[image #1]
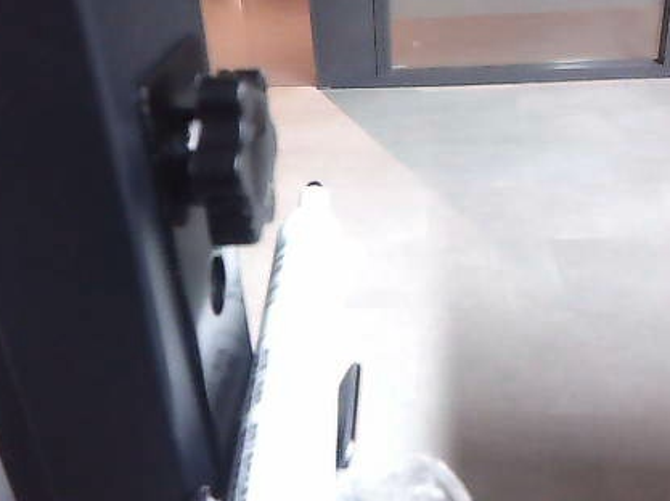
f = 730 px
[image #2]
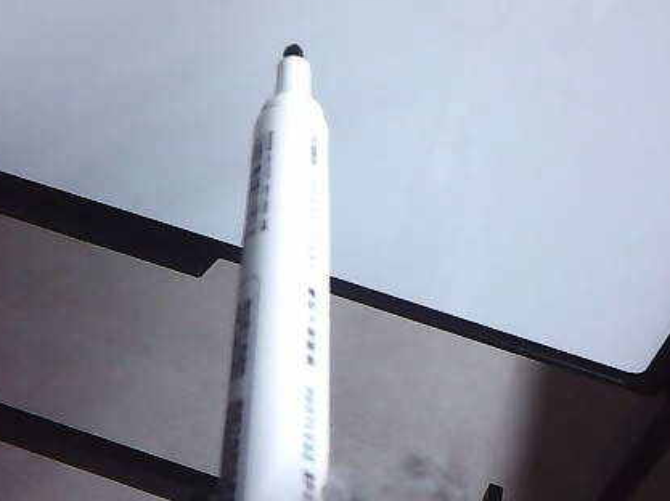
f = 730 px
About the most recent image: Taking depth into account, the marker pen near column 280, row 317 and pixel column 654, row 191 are 0.36 meters apart.
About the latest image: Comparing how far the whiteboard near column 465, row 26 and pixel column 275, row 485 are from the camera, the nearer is pixel column 275, row 485.
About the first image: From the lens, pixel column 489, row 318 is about 1.57 meters away.
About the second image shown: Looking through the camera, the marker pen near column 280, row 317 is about 0.11 meters away.
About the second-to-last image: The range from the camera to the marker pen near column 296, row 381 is 0.11 meters.
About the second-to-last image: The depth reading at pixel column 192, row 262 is 0.10 meters.
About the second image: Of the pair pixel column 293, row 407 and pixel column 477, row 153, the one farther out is pixel column 477, row 153.
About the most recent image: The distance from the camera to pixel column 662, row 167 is 0.40 meters.
